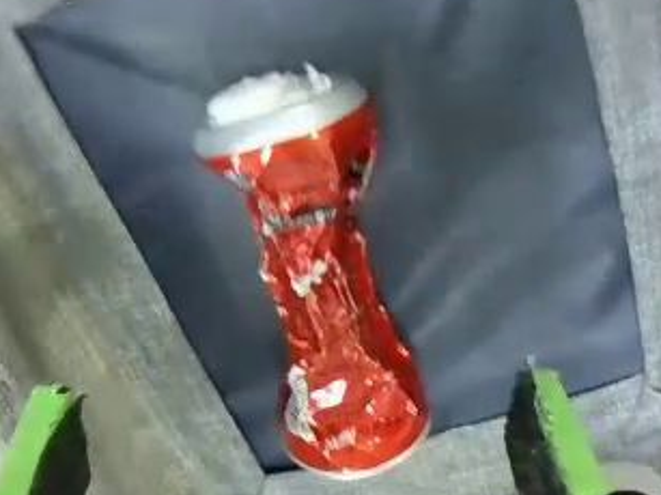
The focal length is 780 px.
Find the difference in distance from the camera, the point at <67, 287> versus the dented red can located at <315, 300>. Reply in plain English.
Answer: The extra depth of the point at <67, 287> over the dented red can located at <315, 300> is 4.4 centimeters.
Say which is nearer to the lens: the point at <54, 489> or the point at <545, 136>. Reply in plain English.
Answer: Looking at the point at <54, 489> and the point at <545, 136>, what sits nearer the lens is the point at <54, 489>.
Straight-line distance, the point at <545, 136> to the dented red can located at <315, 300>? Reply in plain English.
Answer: The segment joining the point at <545, 136> and the dented red can located at <315, 300> has a length of 8.8 centimeters.
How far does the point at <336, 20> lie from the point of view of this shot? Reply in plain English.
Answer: The point at <336, 20> is at a depth of 21.8 centimeters.
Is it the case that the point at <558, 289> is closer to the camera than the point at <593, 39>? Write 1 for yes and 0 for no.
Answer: 0
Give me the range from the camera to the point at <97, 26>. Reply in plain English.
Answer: The point at <97, 26> sits 21.7 centimeters from the camera.
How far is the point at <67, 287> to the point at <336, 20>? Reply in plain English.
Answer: A string stretched from the point at <67, 287> to the point at <336, 20> would measure 13.0 centimeters.
